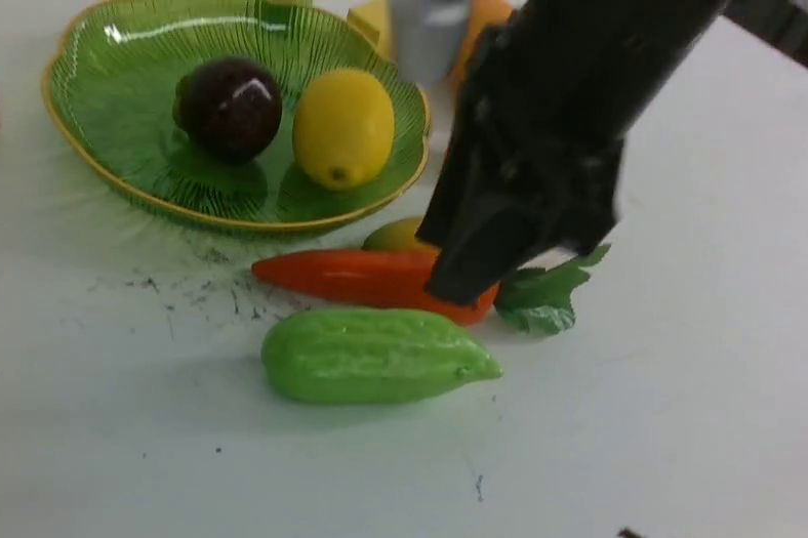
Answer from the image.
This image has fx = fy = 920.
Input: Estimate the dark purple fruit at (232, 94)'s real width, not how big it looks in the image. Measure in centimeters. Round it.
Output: 6 centimetres
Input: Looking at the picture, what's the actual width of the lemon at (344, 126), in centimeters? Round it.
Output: 6 centimetres
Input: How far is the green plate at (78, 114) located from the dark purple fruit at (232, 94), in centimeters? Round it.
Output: 10 centimetres
